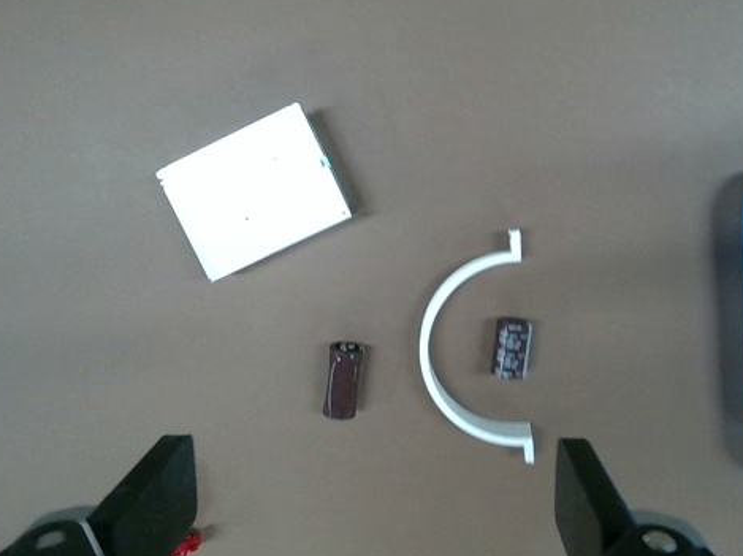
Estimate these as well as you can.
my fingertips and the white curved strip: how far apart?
35.1 cm away.

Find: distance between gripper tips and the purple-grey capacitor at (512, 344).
I'd put it at 35.3 cm.

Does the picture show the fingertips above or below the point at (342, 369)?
The fingertips appear below the point at (342, 369) in the picture.

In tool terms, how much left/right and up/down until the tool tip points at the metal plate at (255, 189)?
Correction is 11.6 cm to the left and 7.3 cm up.

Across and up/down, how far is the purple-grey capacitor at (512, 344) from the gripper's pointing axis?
The sideways and vertical offset from the gripper's axis to the purple-grey capacitor at (512, 344) is 9.1 cm to the right and 5.4 cm down.

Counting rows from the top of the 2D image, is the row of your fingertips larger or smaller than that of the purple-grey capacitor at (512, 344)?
The row number is larger for the fingertips.

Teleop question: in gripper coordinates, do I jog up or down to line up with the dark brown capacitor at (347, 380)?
For pointing at the dark brown capacitor at (347, 380), the required vertical shift in the tool frame is down.

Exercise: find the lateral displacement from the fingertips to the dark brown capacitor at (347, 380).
Best guess: 4.6 cm to the left.

